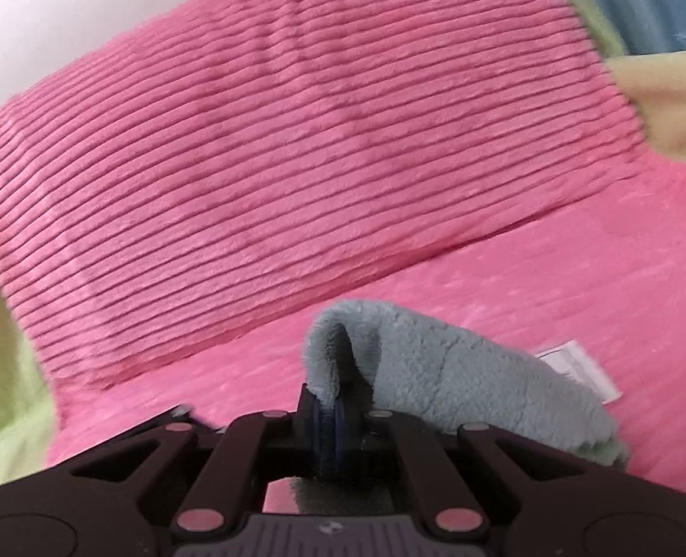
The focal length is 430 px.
i need the depth for the spot at column 416, row 238
Somewhere near 46.4 centimetres.
Which one is closer to the lens, the spot at column 88, row 171 or the spot at column 115, row 29, in this image?
the spot at column 88, row 171
Guess how far the spot at column 213, row 46 is from the lens.
That's 44.8 centimetres.
Camera-to-spot at column 393, row 71 range?
44.9 centimetres.
